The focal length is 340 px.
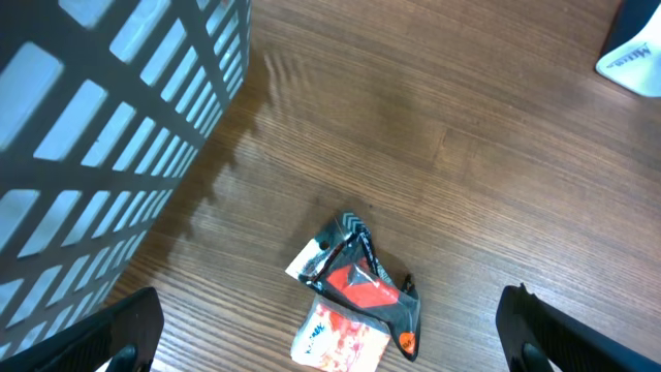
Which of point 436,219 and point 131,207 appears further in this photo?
point 436,219

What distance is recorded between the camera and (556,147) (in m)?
0.35

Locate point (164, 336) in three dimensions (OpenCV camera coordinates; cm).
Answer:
(-14.8, 13.3, 29.5)

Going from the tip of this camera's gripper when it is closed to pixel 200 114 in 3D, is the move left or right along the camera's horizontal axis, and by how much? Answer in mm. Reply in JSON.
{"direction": "left", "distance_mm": 79}

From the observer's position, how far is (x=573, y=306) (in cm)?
34.8

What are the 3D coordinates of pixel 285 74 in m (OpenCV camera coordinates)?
(-0.044, -0.107, 0.321)

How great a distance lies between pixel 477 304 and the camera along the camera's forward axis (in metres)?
0.34

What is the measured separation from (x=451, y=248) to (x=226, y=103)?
0.818 ft

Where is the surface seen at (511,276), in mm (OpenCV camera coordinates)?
(185, 92, 341)

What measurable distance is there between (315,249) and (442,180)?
14.5cm

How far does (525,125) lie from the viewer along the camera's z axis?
0.35m

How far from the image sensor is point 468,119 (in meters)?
0.34

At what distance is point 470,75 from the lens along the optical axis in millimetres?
347

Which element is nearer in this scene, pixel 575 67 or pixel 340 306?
pixel 340 306

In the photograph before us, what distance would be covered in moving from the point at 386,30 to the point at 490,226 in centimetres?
22.5

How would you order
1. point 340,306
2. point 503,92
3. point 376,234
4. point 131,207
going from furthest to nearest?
point 503,92 → point 376,234 → point 340,306 → point 131,207

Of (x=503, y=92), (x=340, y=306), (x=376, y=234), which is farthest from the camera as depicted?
(x=503, y=92)

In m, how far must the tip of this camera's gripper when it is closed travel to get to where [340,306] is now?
0.22

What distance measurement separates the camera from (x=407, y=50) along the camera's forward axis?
1.113 ft

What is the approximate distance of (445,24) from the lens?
1.136 feet

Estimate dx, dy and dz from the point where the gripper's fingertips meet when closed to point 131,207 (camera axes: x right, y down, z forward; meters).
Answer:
(-0.115, -0.022, 0.097)

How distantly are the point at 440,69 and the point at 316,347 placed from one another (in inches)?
11.44

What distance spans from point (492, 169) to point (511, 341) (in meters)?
0.29

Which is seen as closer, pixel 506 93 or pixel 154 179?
pixel 154 179

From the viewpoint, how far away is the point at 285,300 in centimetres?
31.0

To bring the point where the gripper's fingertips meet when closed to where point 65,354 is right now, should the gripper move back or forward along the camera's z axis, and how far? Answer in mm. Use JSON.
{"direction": "back", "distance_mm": 33}

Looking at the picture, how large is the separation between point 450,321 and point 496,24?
31.3 centimetres
